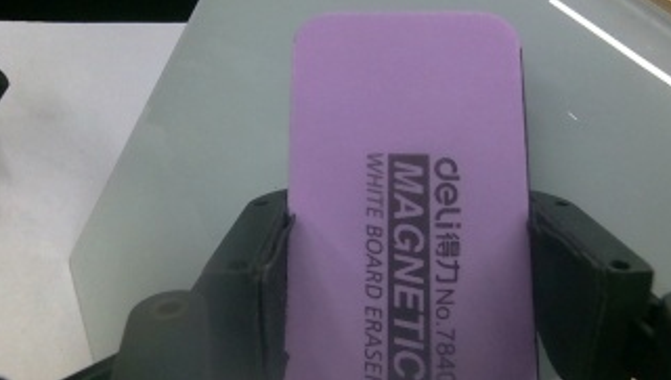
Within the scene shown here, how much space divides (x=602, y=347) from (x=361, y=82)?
0.066 metres

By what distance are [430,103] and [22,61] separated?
18.21 inches

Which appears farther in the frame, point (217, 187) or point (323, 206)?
point (217, 187)

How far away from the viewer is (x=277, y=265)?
3.21 inches

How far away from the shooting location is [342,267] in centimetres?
9.1

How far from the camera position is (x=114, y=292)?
0.261 metres

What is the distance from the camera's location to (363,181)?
93mm

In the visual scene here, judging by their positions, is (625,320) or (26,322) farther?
(26,322)

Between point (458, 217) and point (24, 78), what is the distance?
0.452 m

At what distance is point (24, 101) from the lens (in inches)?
15.62

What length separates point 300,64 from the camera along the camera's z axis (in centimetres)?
9.8

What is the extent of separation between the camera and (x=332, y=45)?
98 mm

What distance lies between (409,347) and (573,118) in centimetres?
8.0

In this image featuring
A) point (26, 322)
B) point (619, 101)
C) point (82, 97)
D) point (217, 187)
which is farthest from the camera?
point (82, 97)

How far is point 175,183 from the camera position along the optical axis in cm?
22.3

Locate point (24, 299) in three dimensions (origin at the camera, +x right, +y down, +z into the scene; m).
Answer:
(-0.191, 0.067, 0.289)

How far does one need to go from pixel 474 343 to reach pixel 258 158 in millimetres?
119

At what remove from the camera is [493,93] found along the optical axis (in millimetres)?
92

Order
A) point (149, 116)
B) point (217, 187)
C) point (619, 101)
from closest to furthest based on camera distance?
point (619, 101) → point (217, 187) → point (149, 116)

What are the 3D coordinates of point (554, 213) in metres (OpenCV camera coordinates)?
(0.043, 0.004, 0.086)

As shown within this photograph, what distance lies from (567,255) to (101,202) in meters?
0.273

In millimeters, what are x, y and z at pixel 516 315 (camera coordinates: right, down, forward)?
(35, 24, 85)

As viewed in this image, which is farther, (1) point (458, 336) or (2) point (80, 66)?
(2) point (80, 66)
